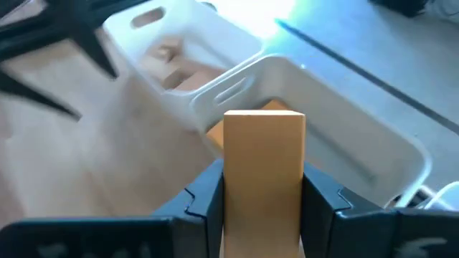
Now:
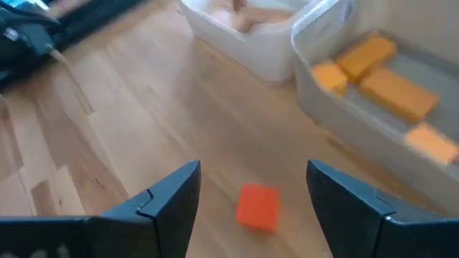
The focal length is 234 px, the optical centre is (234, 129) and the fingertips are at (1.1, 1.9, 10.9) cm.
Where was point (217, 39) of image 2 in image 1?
[147, 85]
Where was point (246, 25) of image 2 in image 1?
[174, 78]
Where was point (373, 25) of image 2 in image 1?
[272, 92]
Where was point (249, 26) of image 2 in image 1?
[177, 80]
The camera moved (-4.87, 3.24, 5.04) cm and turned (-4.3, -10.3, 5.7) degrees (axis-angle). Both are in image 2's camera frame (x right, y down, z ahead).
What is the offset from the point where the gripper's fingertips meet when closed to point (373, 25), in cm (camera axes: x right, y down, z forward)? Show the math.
Same point in image 1: (272, 92)
Lens distortion: small
With the camera's turn undone = (272, 92) rotated by (4.3, 10.3, -5.7) degrees = (313, 66)
Parallax in x = 313 − 373 = -60 px
Pixels from centre = 313 − 234 = 79 px
Depth = (focal length × move right − pixels from centre × move ahead) ÷ parallax = (234 × (-4.87) − 79 × 5.04) ÷ (-60) = (-1139.58 − 398.16) ÷ (-60) = -1537.74 ÷ (-60) = 25.6 cm
Right of the camera ≈ 15.4 cm
Down from the camera ≈ -11.6 cm
From the fingertips = (right, down, depth) − fingertips = (15.4, -11.6, 25.6) − (1.1, 1.9, 10.9) = (14.3, -13.5, 14.7) cm
Between the fingers? no
